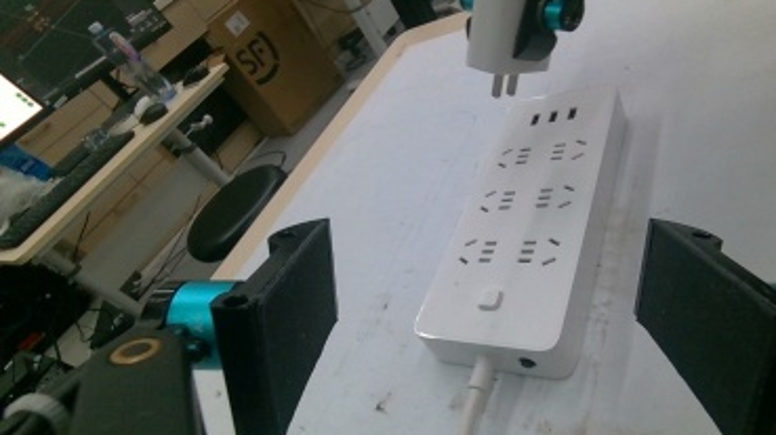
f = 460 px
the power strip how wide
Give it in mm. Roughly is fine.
89 mm.

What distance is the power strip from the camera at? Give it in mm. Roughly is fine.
241 mm.

